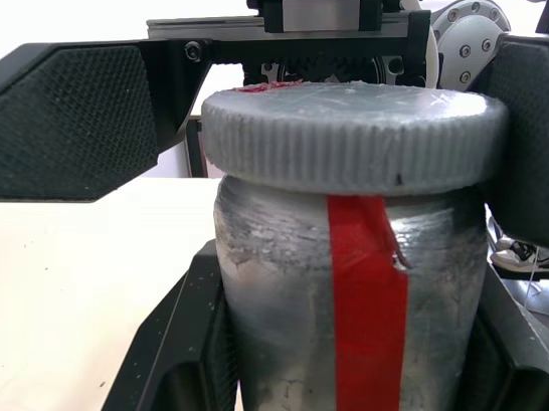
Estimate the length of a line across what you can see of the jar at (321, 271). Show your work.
Actual span ≈ 4.2 cm
Opposite edges: (221, 271), (484, 271)
Span in the image = 484 - 221 = 263 px
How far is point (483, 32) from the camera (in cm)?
18.7
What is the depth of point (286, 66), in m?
0.114
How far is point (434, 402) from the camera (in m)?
0.065
